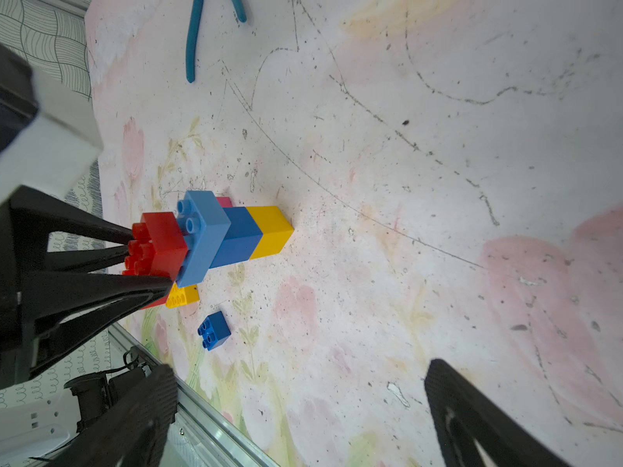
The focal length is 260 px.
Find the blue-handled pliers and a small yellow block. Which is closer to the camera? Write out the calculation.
Blue-handled pliers: at (196, 16), depth ~ 31.0 cm
Small yellow block: at (276, 227), depth ~ 23.1 cm
Depths: 23.1 < 31.0
Answer: small yellow block
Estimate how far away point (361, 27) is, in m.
0.19
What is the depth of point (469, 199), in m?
0.15
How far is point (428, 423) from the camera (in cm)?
17.8
